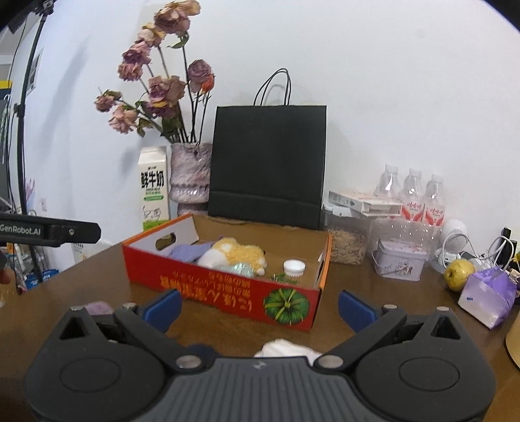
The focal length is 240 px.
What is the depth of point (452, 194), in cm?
46.3
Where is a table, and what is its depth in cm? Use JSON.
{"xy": [97, 276], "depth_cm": 38.3}
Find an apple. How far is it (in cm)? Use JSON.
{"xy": [458, 274], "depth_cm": 35.3}
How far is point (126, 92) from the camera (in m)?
0.663
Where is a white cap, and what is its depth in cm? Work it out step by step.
Position in the image: (294, 267)
Endpoints: (283, 265), (304, 270)
Apparent size = √((304 − 283)² + (270 − 265)²) = 22 px
True size ≈ 4.0 cm
Distance from the camera = focal length × true size / apparent size = 240 × 4.0 / 22 = 43.6 cm
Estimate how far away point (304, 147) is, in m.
0.448
